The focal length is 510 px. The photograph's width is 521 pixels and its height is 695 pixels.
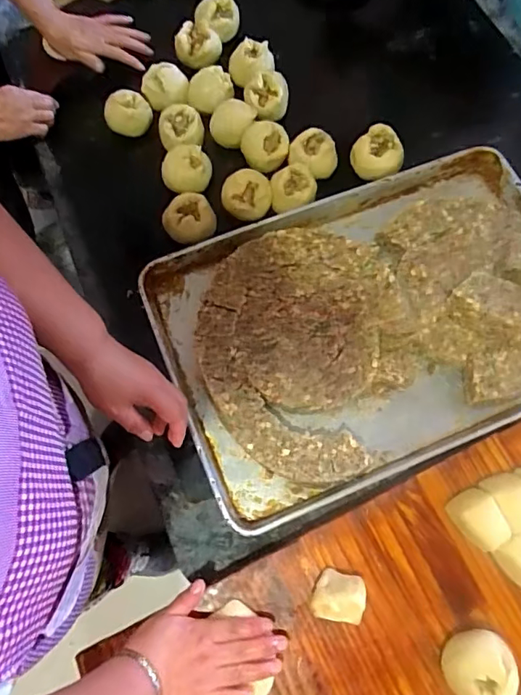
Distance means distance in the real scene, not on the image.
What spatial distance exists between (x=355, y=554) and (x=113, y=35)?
35.44 inches

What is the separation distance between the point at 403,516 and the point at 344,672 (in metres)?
0.188

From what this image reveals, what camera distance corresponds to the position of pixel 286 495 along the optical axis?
673mm

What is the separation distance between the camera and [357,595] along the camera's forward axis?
55.9cm

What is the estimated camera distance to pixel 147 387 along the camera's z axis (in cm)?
53.7

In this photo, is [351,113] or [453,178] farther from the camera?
[351,113]

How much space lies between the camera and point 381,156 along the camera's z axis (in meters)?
0.824

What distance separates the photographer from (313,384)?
674 mm

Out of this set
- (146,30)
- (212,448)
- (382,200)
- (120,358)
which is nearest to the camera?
(120,358)

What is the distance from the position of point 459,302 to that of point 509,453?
0.673ft

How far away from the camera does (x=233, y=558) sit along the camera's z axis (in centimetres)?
66.7

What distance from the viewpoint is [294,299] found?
0.713m

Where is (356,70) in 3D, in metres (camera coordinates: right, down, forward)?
(0.202, -0.584, 1.076)

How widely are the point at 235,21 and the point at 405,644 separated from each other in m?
0.991

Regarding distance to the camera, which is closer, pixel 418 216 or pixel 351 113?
pixel 418 216

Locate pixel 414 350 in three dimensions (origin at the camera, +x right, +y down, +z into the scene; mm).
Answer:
(214, 4, 711)

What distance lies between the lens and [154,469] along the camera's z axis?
705 millimetres

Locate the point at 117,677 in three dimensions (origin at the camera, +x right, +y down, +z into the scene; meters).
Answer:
(-0.134, 0.309, 0.480)

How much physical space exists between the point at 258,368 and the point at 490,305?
310 mm

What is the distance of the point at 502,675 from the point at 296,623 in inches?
8.69

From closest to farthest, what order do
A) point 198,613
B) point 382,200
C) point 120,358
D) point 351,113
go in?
point 120,358 < point 198,613 < point 382,200 < point 351,113

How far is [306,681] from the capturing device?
22.64 inches
